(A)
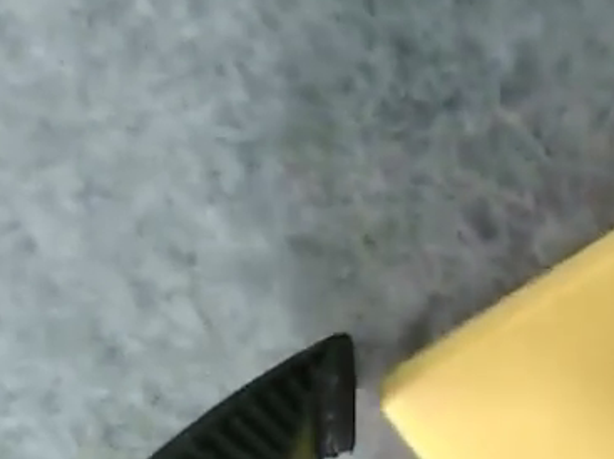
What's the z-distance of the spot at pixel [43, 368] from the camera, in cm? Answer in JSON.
{"value_cm": 15}
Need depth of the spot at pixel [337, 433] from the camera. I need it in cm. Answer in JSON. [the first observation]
{"value_cm": 12}
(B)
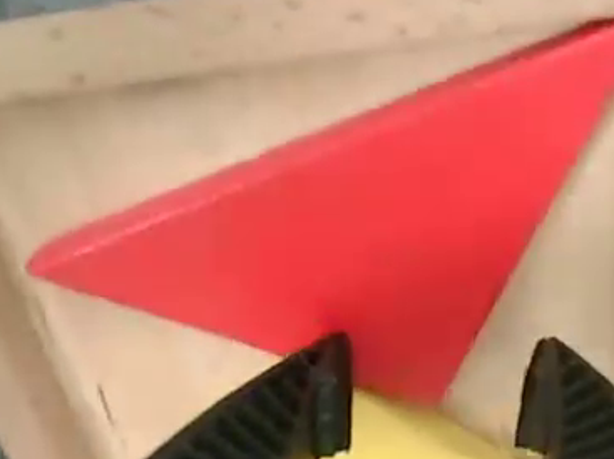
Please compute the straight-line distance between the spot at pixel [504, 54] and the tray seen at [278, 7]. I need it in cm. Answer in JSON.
{"value_cm": 4}
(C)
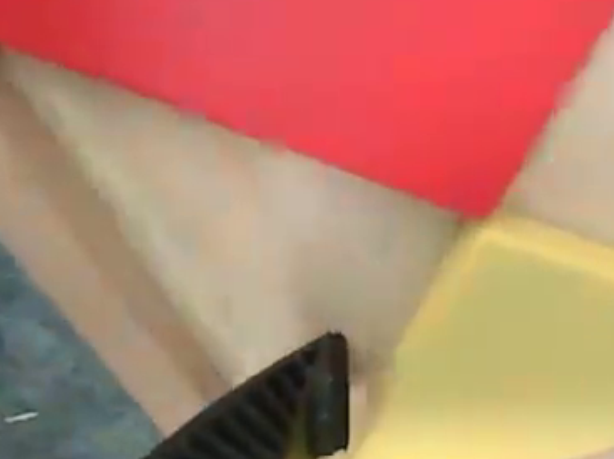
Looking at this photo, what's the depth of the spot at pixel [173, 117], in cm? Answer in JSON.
{"value_cm": 11}
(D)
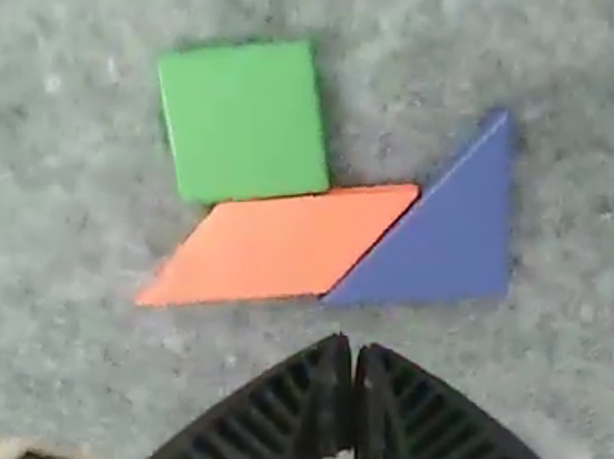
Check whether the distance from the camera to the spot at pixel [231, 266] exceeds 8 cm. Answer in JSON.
{"value": true}
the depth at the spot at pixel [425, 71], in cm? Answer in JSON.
{"value_cm": 18}
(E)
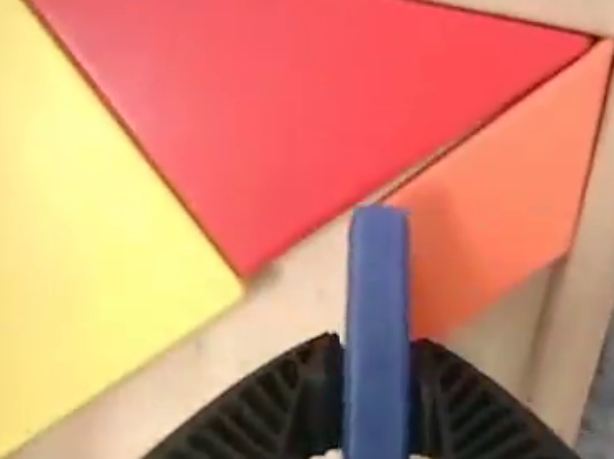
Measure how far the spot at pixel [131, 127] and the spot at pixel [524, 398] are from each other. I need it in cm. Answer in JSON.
{"value_cm": 9}
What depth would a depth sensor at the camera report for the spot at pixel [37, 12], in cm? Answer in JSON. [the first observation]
{"value_cm": 13}
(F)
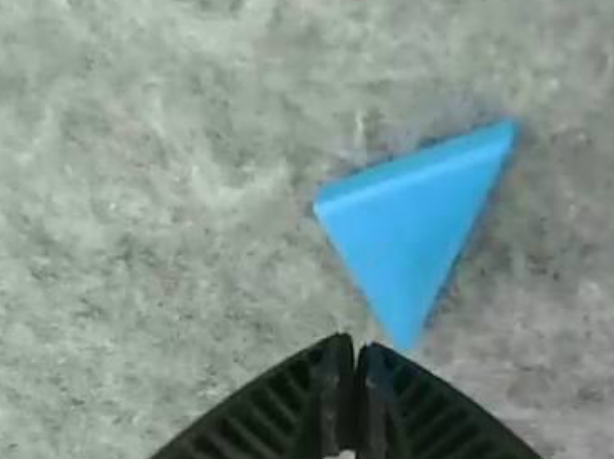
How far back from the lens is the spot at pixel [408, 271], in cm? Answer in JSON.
{"value_cm": 13}
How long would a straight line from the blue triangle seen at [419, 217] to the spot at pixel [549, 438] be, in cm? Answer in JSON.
{"value_cm": 7}
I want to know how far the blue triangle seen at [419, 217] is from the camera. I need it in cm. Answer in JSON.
{"value_cm": 12}
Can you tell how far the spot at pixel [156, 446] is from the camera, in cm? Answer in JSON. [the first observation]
{"value_cm": 15}
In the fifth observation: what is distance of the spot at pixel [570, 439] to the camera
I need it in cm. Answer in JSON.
{"value_cm": 14}
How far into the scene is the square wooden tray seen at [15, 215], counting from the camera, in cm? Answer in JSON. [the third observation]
{"value_cm": 11}
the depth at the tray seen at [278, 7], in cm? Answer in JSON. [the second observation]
{"value_cm": 12}
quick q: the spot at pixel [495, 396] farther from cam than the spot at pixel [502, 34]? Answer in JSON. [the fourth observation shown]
{"value": true}
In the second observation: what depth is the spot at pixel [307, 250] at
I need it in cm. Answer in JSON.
{"value_cm": 14}
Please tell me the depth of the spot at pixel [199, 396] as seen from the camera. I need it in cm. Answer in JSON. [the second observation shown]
{"value_cm": 16}
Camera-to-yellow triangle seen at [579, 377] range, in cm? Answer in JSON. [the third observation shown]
{"value_cm": 12}
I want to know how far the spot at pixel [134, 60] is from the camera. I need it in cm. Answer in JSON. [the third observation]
{"value_cm": 10}
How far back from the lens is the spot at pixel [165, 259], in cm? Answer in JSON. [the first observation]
{"value_cm": 14}
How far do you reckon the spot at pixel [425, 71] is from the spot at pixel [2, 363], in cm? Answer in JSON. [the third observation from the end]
{"value_cm": 14}
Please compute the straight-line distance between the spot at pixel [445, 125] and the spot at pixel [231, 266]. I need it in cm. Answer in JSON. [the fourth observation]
{"value_cm": 6}
